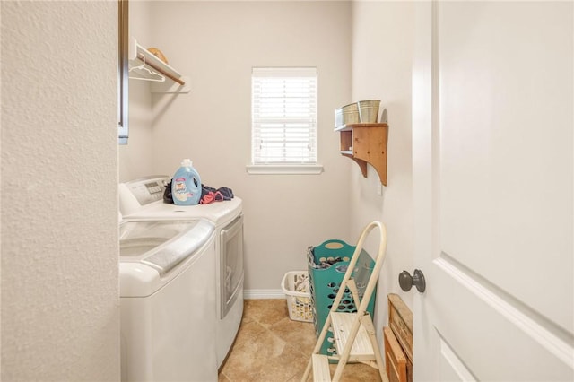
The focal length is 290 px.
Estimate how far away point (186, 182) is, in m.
1.944
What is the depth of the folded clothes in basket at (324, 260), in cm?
202.3
